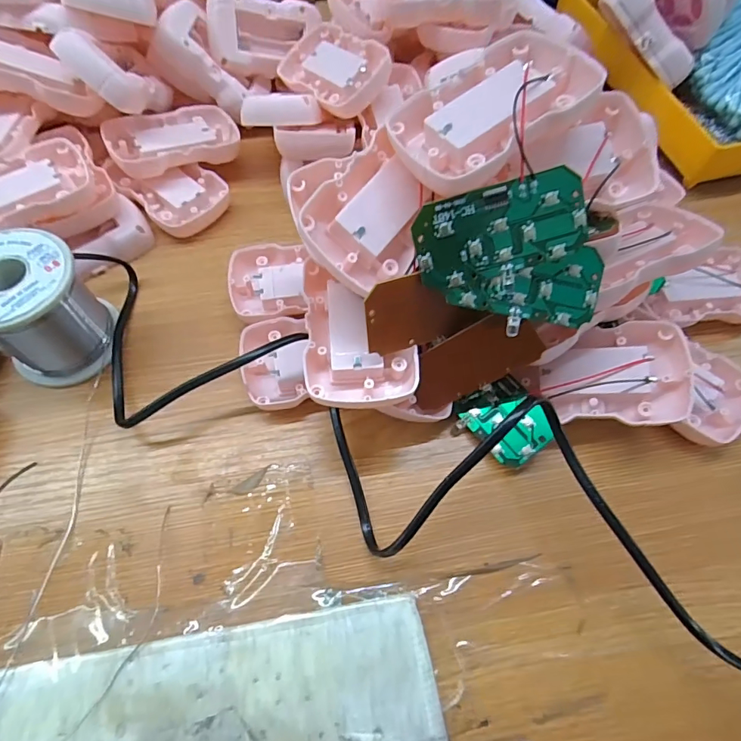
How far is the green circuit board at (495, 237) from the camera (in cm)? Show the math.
Opposite edges: (415, 258), (602, 258)
Physical size ≈ 8.3 cm
Size in pixels = 602 - 415 = 187 px
Focal length ≈ 460 px
Depth = focal length · physical size / size in pixels = 460 · 8.3 / 187 = 20.4 cm
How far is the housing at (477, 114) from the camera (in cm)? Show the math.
Opposite edges: (411, 173), (583, 52)
Physical size ≈ 9.3 cm
Size in pixels = √((583 - 411)² + (173 - 52)²) = 210 px
Depth = focal length · physical size / size in pixels = 460 · 9.3 / 210 = 20.4 cm
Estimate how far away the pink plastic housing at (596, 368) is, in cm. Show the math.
Opposite edges: (526, 372), (693, 372)
Physical size ≈ 9.2 cm
Size in pixels = 693 - 526 = 167 px
Depth = focal length · physical size / size in pixels = 460 · 9.2 / 167 = 25.3 cm
